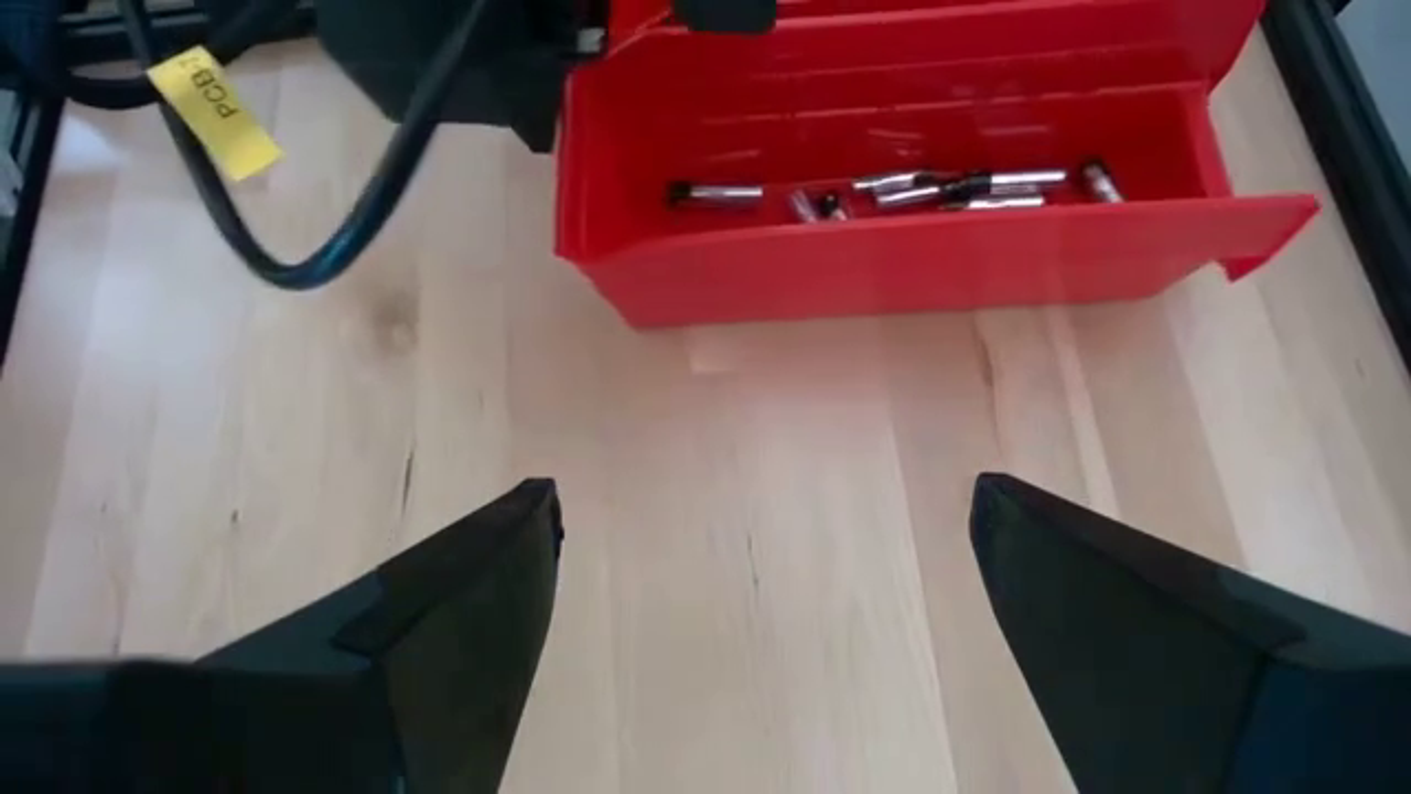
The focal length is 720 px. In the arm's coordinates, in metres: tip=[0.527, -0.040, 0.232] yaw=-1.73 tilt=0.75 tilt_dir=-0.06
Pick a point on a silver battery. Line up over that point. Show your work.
Silver battery: at (1094, 173)
Where the gripper would land: (775, 631)
Error right in the picture ~ 0.169 m
Error up in the picture ~ 0.217 m
Picture right, in the arm's axes = (cos(yaw), sin(yaw)) = (cos(-1.73), sin(-1.73)) = (-0.159, -0.987)
Picture up, in the arm's axes = (-sin(yaw), cos(yaw)) = (0.987, -0.159)
Move = error right * picture right + error up * picture up = 0.169 * (-0.159, -0.987) + 0.217 * (0.987, -0.159) = (0.187, -0.201) m
Goal = tip + move = (0.527, -0.040) + (0.187, -0.201) = (0.714, -0.241) m
Length of the move = sqrt(0.187**2 + (-0.201)**2) = 0.275 m
Lined up to begin with (within 0.02 m)? 0.275 >= 0.02, so no
